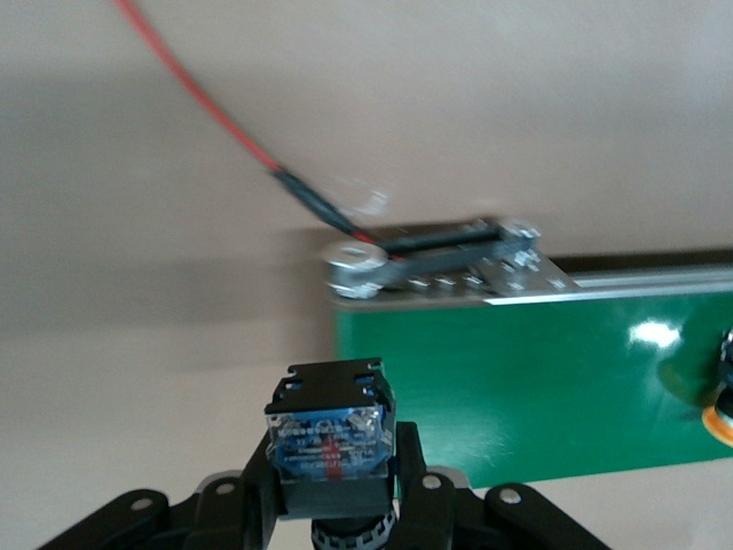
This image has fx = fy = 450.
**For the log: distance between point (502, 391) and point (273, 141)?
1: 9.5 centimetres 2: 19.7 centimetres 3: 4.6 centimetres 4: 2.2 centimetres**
2

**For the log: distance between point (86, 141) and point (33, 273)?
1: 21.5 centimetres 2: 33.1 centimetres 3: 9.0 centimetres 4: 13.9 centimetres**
3

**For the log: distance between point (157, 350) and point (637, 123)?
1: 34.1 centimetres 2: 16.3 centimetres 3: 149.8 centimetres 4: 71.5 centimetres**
1

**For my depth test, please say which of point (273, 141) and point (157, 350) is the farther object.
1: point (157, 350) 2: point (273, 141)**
1

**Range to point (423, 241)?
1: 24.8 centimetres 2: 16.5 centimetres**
1

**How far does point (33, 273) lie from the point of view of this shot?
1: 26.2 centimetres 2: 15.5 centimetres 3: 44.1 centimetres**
1

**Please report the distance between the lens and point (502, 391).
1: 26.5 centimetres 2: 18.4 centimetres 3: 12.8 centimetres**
1

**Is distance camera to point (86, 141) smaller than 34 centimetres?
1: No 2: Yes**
2

